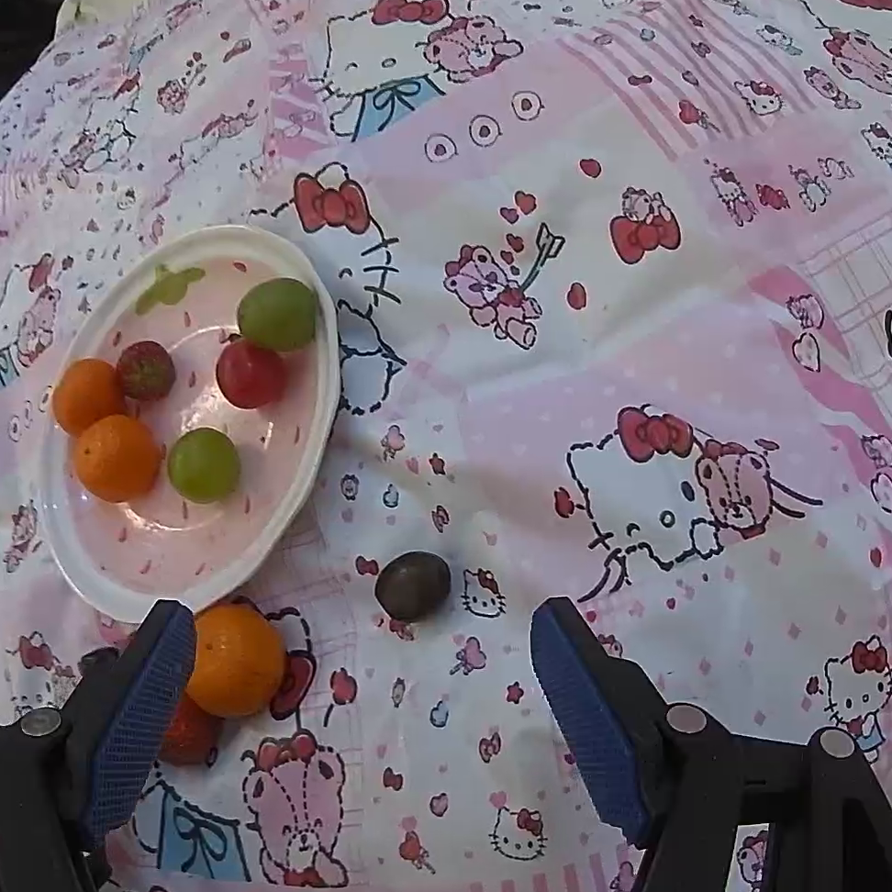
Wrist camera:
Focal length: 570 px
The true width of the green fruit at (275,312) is 0.03 m.
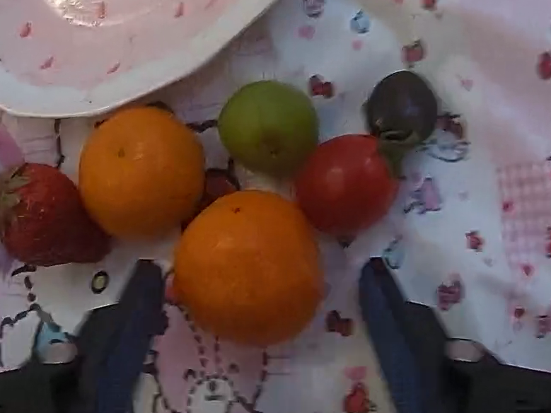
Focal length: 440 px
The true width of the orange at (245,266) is 0.04 m.
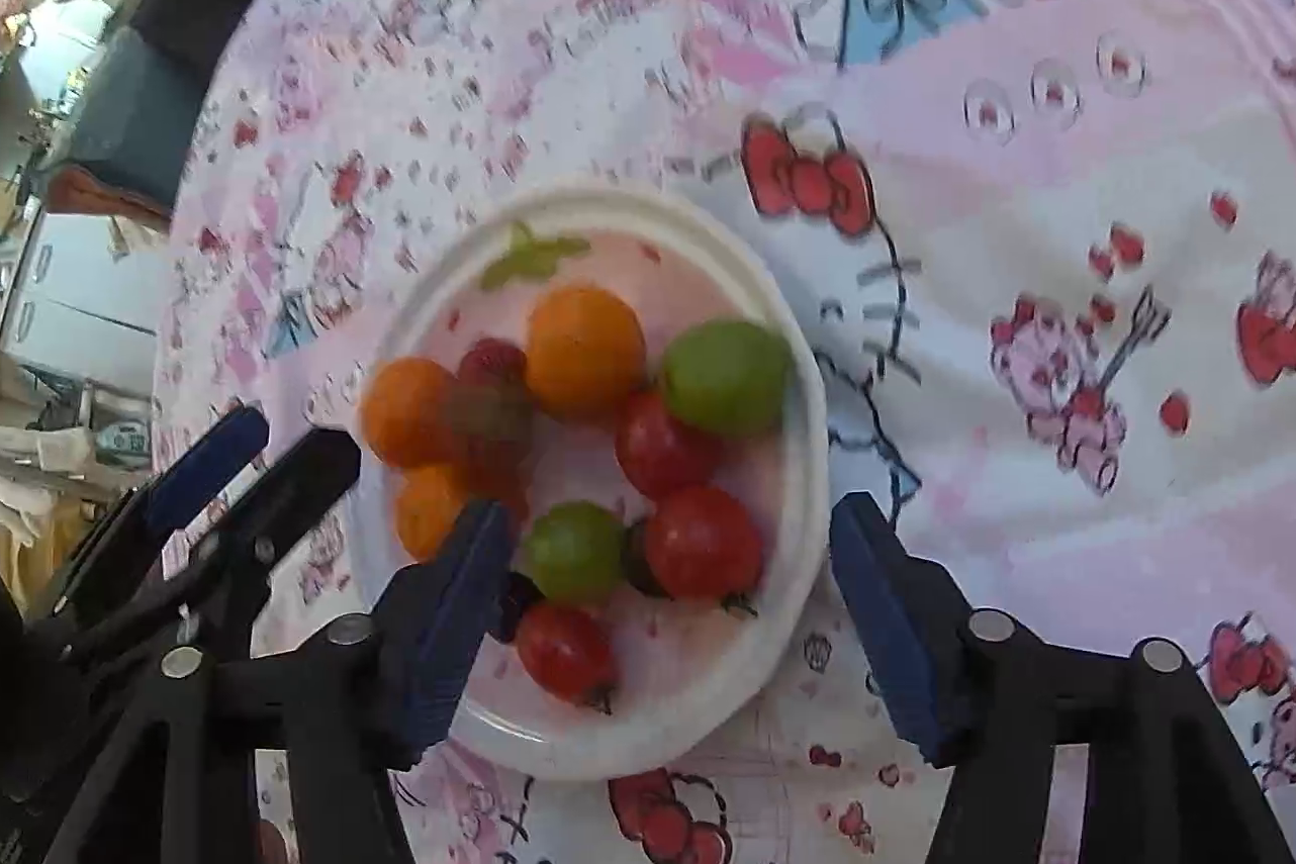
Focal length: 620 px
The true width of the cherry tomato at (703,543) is 0.03 m.
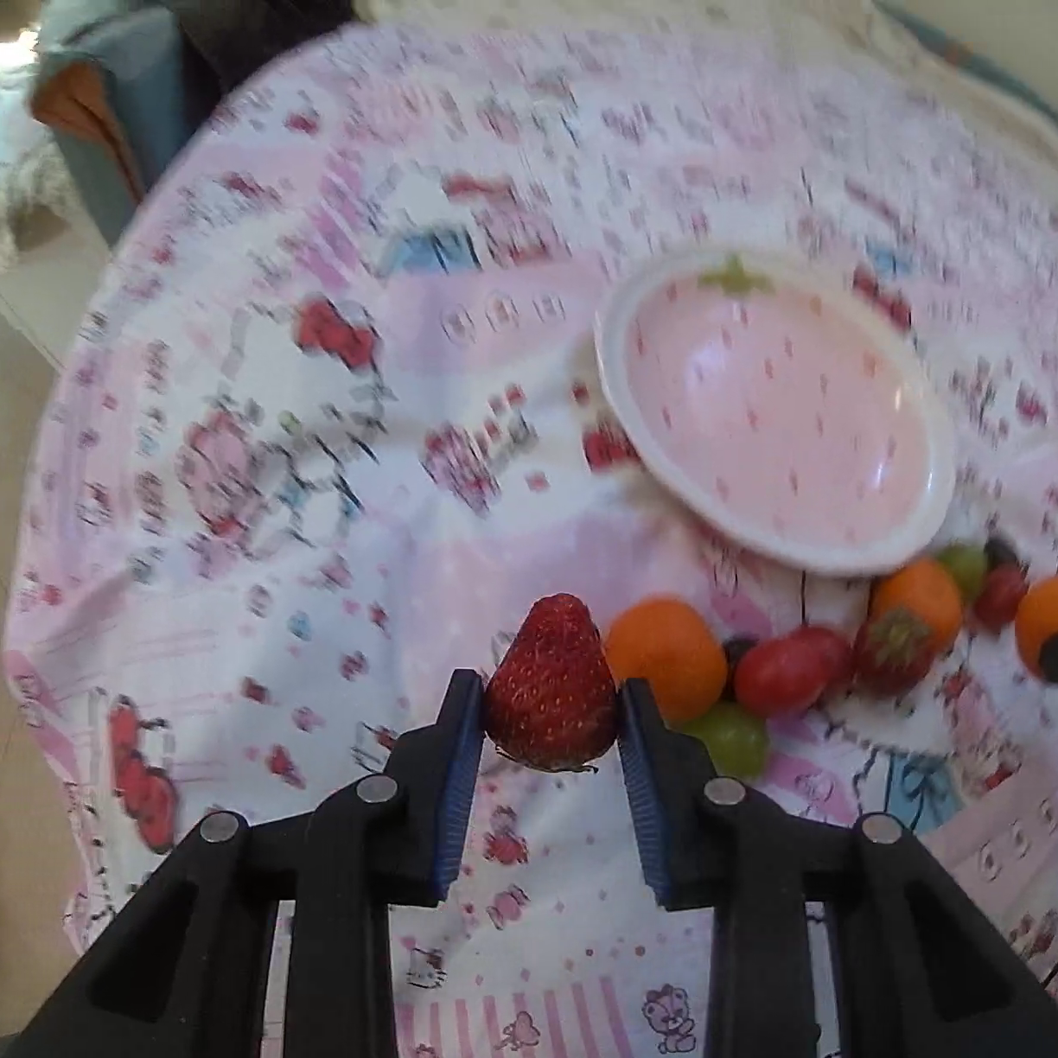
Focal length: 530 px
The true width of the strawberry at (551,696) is 0.03 m.
